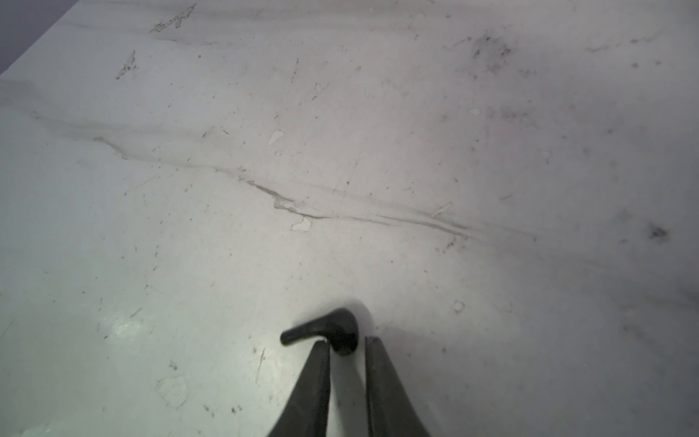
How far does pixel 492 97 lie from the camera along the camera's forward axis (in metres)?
0.117

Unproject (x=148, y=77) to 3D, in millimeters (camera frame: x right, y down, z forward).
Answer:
(-159, -103, 197)

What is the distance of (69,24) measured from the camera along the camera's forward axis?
0.876 feet

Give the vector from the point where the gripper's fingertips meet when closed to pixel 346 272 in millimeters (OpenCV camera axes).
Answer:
(0, -26, 16)

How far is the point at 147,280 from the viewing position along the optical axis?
0.138 m

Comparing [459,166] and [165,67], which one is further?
[165,67]

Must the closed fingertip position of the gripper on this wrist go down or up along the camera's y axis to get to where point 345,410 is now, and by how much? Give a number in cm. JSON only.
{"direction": "down", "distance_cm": 2.1}

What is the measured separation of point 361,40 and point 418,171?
0.295 feet

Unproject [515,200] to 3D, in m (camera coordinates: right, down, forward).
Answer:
(0.070, -0.005, 0.101)

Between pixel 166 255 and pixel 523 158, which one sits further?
pixel 166 255

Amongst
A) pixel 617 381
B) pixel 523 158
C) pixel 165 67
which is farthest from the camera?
pixel 165 67

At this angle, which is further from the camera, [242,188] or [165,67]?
[165,67]

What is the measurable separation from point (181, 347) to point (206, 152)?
0.342ft

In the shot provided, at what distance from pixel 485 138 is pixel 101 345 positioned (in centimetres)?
22.2

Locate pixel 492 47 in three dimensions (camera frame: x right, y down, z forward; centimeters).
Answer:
(7.5, -7.9, 12.5)

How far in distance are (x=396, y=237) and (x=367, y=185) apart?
0.028 metres

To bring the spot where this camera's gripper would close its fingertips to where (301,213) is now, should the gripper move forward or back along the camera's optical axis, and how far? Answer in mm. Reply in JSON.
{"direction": "forward", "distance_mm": 30}

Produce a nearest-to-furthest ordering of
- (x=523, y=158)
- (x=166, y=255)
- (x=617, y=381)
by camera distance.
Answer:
(x=617, y=381) < (x=523, y=158) < (x=166, y=255)

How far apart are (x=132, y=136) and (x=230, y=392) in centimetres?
18.0

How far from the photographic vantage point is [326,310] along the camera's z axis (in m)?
0.108

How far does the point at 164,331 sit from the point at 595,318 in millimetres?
186

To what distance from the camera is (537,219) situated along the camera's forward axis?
0.318 feet

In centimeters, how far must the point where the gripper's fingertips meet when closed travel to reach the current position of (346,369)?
0.9

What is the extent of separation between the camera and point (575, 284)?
0.088 metres

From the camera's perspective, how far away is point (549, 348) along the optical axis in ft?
0.280

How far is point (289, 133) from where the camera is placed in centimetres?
14.2

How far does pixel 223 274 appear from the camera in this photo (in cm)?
12.7
